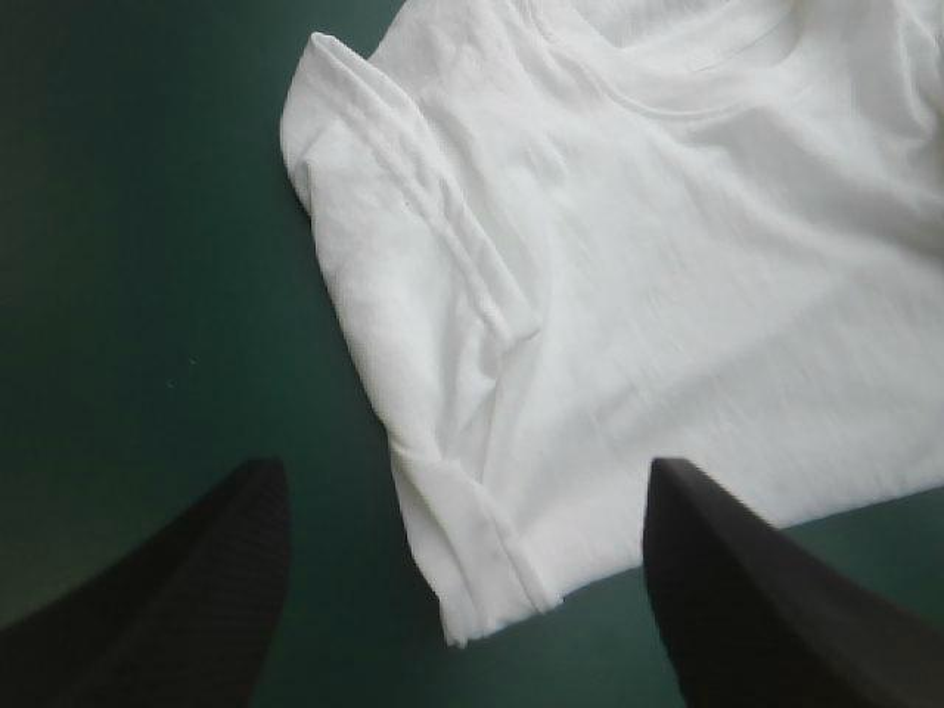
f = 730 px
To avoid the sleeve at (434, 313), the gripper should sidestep right.
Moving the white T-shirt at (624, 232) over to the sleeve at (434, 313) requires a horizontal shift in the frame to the left.
